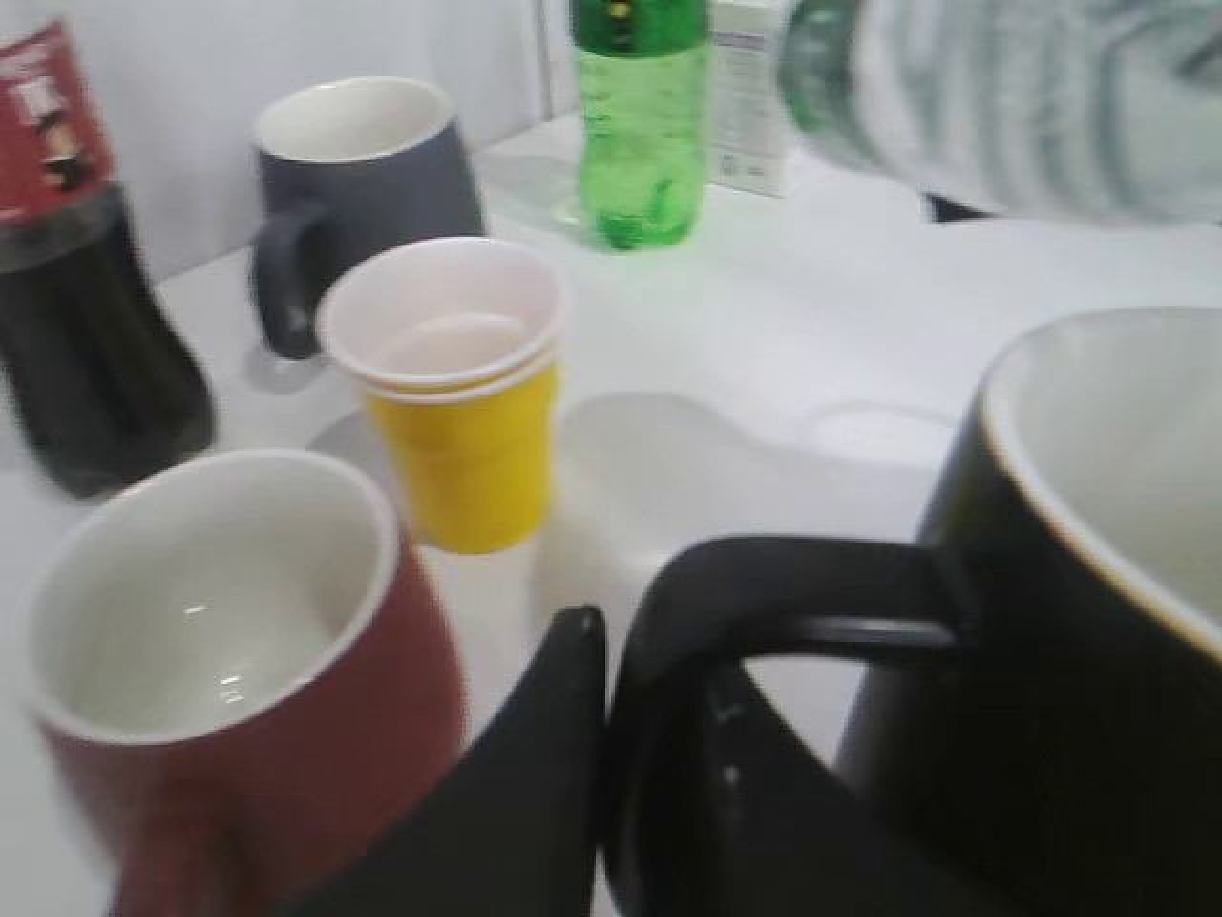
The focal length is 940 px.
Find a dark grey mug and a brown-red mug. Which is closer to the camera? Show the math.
Dark grey mug: pixel (365, 172), depth ≈ 36.2 cm
Brown-red mug: pixel (212, 669), depth ≈ 25.5 cm
Comparison: 25.5 < 36.2
Answer: brown-red mug
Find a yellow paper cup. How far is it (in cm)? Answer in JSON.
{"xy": [461, 409], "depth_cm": 26.1}
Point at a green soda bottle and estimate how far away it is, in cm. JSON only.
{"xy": [640, 106], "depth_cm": 41.0}
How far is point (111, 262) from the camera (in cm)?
29.8
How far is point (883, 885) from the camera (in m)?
0.06
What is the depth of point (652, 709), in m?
0.09
